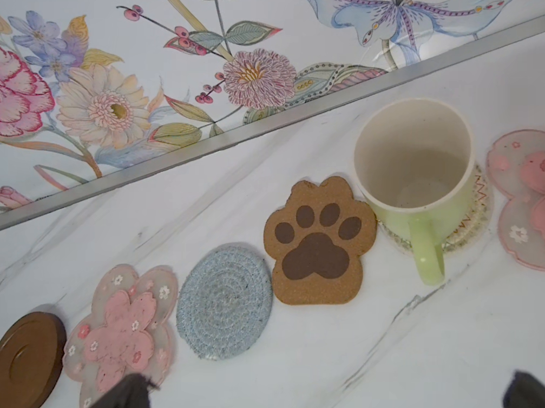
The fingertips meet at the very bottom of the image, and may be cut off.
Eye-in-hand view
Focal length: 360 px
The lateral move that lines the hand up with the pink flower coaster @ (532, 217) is 6.9 inches to the right.
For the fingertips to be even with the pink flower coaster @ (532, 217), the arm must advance 7.7 inches.
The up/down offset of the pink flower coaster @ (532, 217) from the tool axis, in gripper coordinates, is 2.7 inches down.
